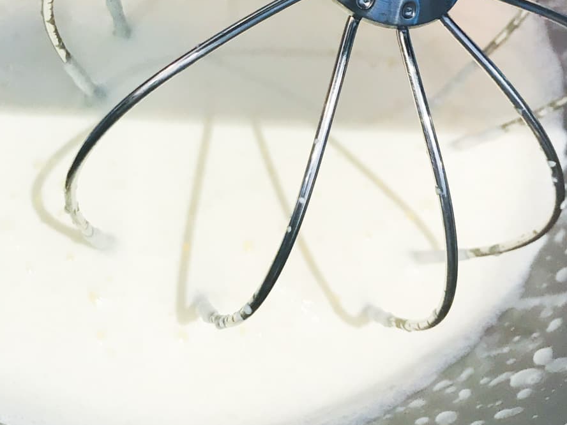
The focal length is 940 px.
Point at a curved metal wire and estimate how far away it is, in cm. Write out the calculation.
Pixel: (302, 193)
Edge pixels: (233, 326), (357, 20)
Size in pixels = sqrt((357 - 233)^2 + (326 - 20)^2) = 330 px
Real size ≈ 7.5 cm
Depth = focal length * real size / size in pixels = 940 * 7.5 / 330 = 21.4 cm
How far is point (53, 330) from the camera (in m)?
0.28
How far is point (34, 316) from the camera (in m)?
0.28
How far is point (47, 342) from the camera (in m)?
0.28
